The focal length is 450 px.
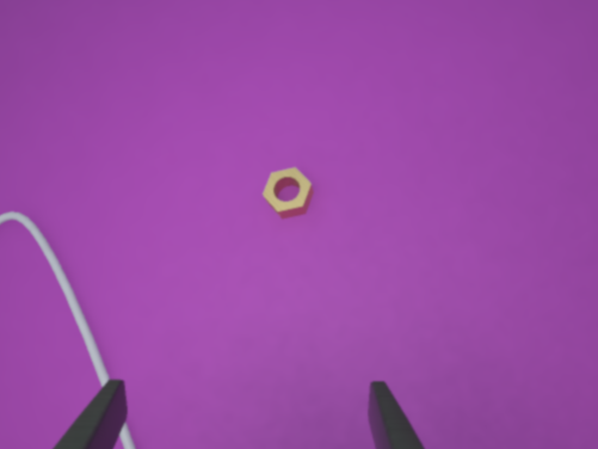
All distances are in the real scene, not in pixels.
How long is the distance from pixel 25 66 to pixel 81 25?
7.0 cm

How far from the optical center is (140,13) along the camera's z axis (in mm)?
444

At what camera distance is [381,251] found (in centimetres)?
32.7

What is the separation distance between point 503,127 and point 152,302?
29.4 centimetres

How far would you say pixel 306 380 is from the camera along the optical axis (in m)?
0.306

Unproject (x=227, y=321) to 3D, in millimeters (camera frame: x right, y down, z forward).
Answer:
(-52, 70, 327)

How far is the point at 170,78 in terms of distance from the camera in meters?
0.410

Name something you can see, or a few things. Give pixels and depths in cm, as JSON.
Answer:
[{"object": "nut", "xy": [284, 182], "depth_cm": 34.7}]

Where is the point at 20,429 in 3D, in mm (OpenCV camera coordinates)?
(-200, 148, 324)

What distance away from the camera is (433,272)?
31.7cm

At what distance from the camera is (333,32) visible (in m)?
0.398

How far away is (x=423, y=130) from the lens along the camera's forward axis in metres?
0.353

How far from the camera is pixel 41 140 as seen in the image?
1.344 ft
